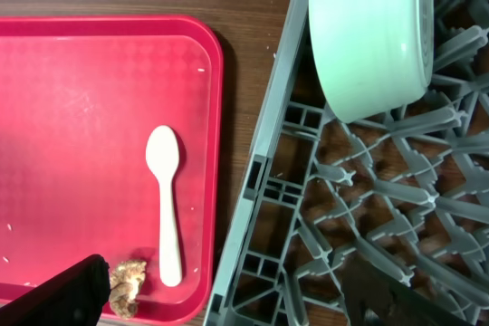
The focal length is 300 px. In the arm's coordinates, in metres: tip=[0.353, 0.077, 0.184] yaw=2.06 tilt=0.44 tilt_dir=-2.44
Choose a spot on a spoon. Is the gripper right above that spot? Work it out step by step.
Spoon: at (165, 208)
Spot straight below the gripper: (239, 216)
Error right in the picture ≈ -0.079 m
Error up in the picture ≈ -0.011 m, after correcting for the viewing angle (in raw pixels, the point is above the landing spot)
Picture right, in the arm's axes = (cos(yaw), sin(yaw)) = (cos(2.06), sin(2.06)) = (-0.470, 0.883)
Picture up, in the arm's axes = (-sin(yaw), cos(yaw)) = (-0.883, -0.470)
Move = error right × picture right + error up × picture up = -0.079 × (-0.470, 0.883) + (-0.011) × (-0.883, -0.470) = (0.047, -0.065) m
Goal = tip + move = (0.353, 0.077) + (0.047, -0.065) = (0.400, 0.012) m
Distance to move = √(0.047² + (-0.065)²) = 0.080 m
Lined up (within 0.02 m)? 0.080 ≥ 0.02, so no
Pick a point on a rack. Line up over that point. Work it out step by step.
Rack: at (300, 227)
Spot straight below the gripper: (239, 216)
Error right in the picture ≈ 0.051 m
Error up in the picture ≈ -0.025 m
Picture right, in the arm's axes = (cos(yaw), sin(yaw)) = (cos(2.06), sin(2.06)) = (-0.470, 0.883)
Picture up, in the arm's axes = (-sin(yaw), cos(yaw)) = (-0.883, -0.470)
Move = error right × picture right + error up × picture up = 0.051 × (-0.470, 0.883) + (-0.025) × (-0.883, -0.470) = (-0.002, 0.057) m
Goal = tip + move = (0.353, 0.077) + (-0.002, 0.057) = (0.351, 0.134) m
Distance to move = √((-0.002)² + 0.057²) = 0.057 m
Lined up before moving (within 0.02 m)? 0.057 ≥ 0.02, so no
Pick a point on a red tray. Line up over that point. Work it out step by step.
Red tray: at (47, 109)
Spot straight below the gripper: (239, 216)
Error right in the picture ≈ -0.210 m
Error up in the picture ≈ 0.090 m
Picture right, in the arm's axes = (cos(yaw), sin(yaw)) = (cos(2.06), sin(2.06)) = (-0.470, 0.883)
Picture up, in the arm's axes = (-sin(yaw), cos(yaw)) = (-0.883, -0.470)
Move = error right × picture right + error up × picture up = -0.210 × (-0.470, 0.883) + 0.090 × (-0.883, -0.470) = (0.019, -0.228) m
Goal = tip + move = (0.353, 0.077) + (0.019, -0.228) = (0.372, -0.151) m
Distance to move = √(0.019² + (-0.228)²) = 0.229 m
Lined up before moving (within 0.02 m)? 0.229 ≥ 0.02, so no
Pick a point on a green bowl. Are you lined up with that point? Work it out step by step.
Green bowl: at (372, 54)
Spot straight below the gripper: (239, 216)
Error right in the picture ≈ 0.072 m
Error up in the picture ≈ 0.092 m
Picture right, in the arm's axes = (cos(yaw), sin(yaw)) = (cos(2.06), sin(2.06)) = (-0.470, 0.883)
Picture up, in the arm's axes = (-sin(yaw), cos(yaw)) = (-0.883, -0.470)
Move = error right × picture right + error up × picture up = 0.072 × (-0.470, 0.883) + 0.092 × (-0.883, -0.470) = (-0.115, 0.020) m
Goal = tip + move = (0.353, 0.077) + (-0.115, 0.020) = (0.238, 0.097) m
Distance to move = √((-0.115)² + 0.020²) = 0.117 m
Lined up (within 0.02 m)? 0.117 ≥ 0.02, so no
